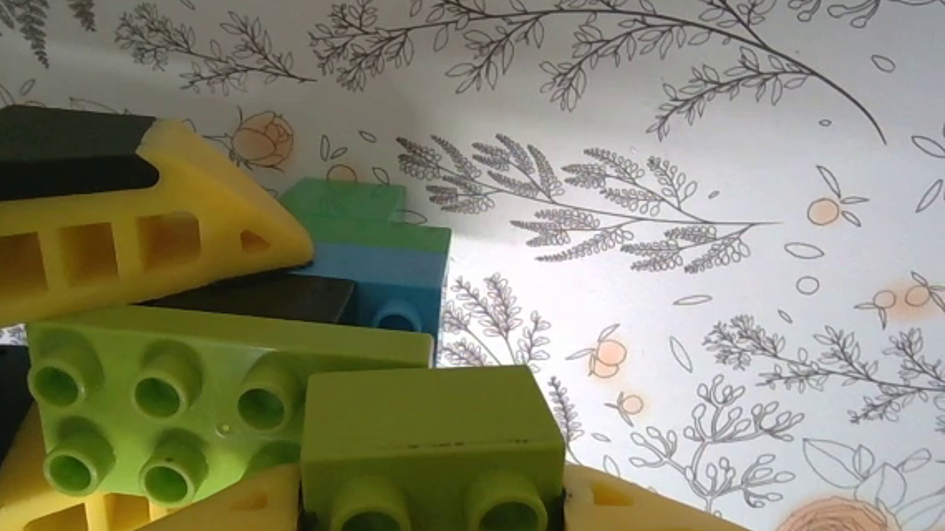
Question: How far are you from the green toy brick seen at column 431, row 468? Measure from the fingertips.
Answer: 20 mm

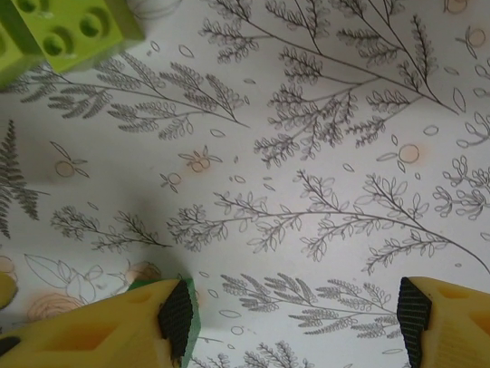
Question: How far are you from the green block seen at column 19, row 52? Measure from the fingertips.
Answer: 134 mm

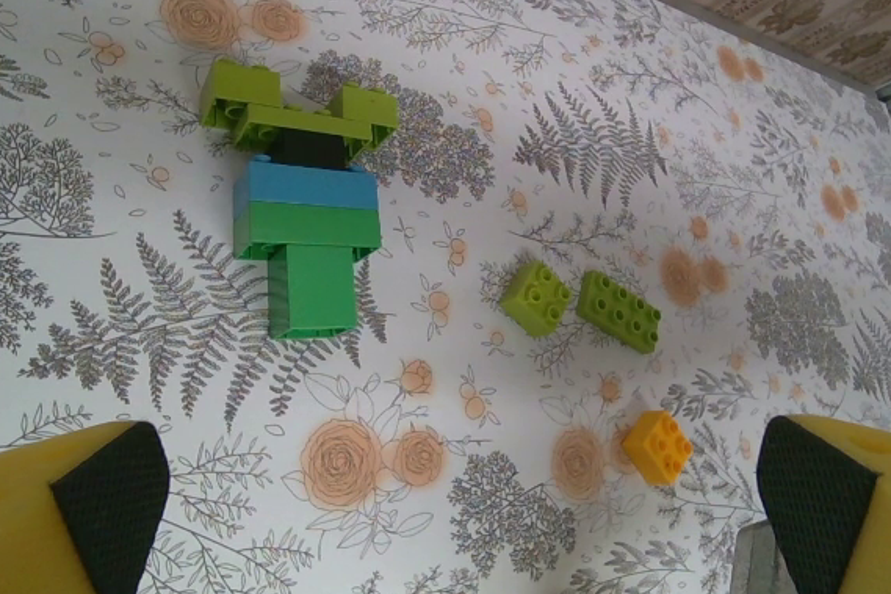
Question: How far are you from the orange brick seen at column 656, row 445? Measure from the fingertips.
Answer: 314 mm

